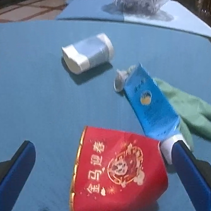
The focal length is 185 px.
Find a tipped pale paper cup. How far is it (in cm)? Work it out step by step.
Location: (87, 52)
Endpoints: (65, 62), (112, 45)
Span in pixels = √((112 − 65)² + (62 − 45)²) = 50 px
True span ≈ 8.4 cm
Distance from the camera = focal length × true span / span in pixels = 185 × 8.4 / 50 = 31.1 cm
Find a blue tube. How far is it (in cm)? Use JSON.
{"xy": [151, 105], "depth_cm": 22.1}
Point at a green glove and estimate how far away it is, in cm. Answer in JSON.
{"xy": [190, 108], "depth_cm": 23.0}
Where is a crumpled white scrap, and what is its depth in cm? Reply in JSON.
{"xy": [121, 80], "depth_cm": 26.2}
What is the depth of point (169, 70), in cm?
32.8
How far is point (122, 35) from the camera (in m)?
0.437
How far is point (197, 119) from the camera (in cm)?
21.6
